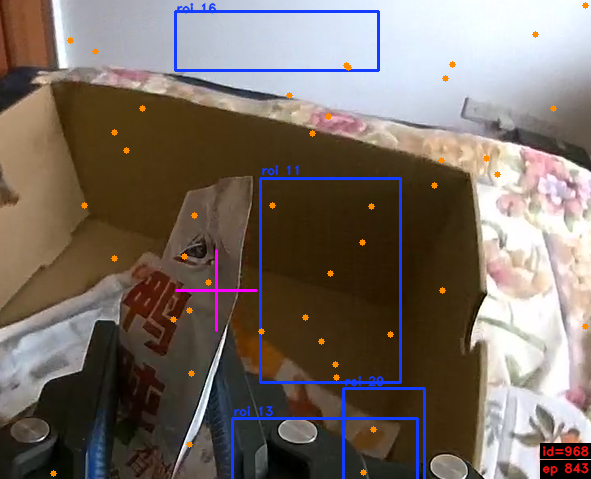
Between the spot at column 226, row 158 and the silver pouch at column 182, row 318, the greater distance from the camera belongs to the spot at column 226, row 158.
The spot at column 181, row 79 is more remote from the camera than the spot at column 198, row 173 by 0.886m.
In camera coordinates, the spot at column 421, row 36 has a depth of 1.717m.
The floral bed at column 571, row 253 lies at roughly 0.898m from the camera.
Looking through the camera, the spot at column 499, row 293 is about 0.797m away.
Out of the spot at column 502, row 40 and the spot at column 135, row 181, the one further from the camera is the spot at column 502, row 40.
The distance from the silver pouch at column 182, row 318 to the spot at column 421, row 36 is 1.858m.
